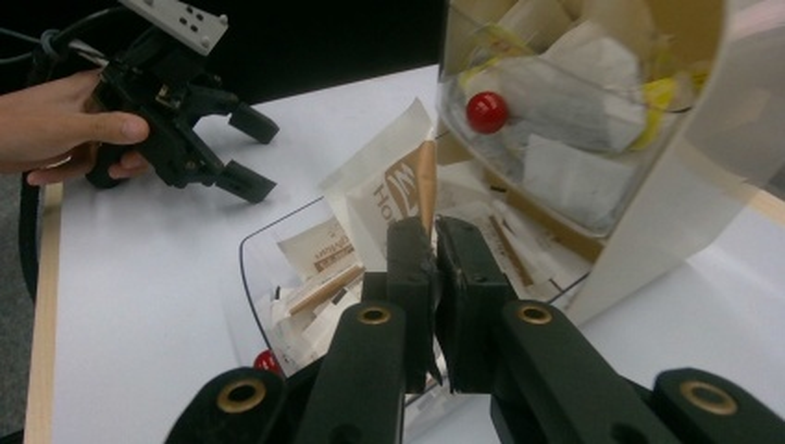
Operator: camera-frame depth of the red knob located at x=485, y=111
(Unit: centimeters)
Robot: 16.0 cm
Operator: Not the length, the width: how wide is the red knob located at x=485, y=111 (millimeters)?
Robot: 17 mm
